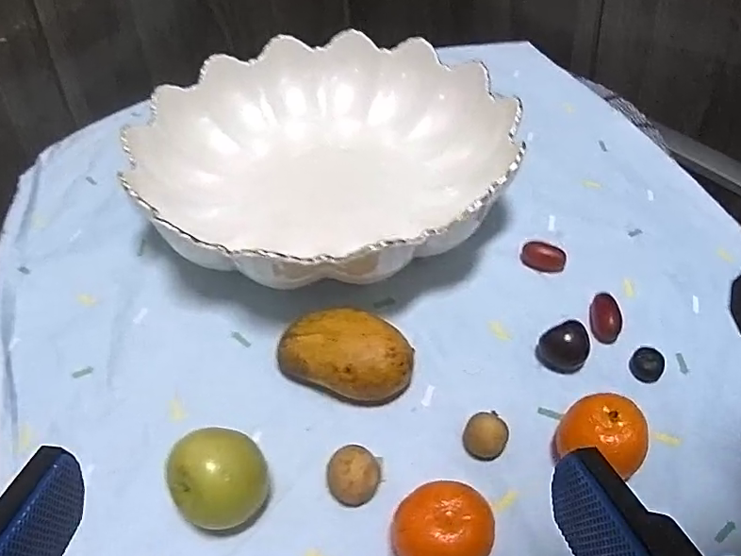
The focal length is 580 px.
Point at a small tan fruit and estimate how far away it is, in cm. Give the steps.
Location: (352, 464)
Opposite edges: (332, 495), (373, 454)
Size in the image = √((373 - 332)² + (495 - 454)²) = 58 px
True size ≈ 2.7 cm
Distance from the camera = focal length · true size / size in the image = 580 · 2.7 / 58 = 27.0 cm
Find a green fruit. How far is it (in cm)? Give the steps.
Location: (216, 469)
Opposite edges: (167, 479), (268, 479)
Size in the image = 268 - 167 = 101 px
True size ≈ 4.6 cm
Distance from the camera = focal length · true size / size in the image = 580 · 4.6 / 101 = 26.4 cm
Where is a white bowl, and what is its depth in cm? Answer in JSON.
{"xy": [352, 158], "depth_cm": 45.4}
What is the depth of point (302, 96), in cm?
48.5
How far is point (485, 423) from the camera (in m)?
0.270
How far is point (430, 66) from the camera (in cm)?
45.0
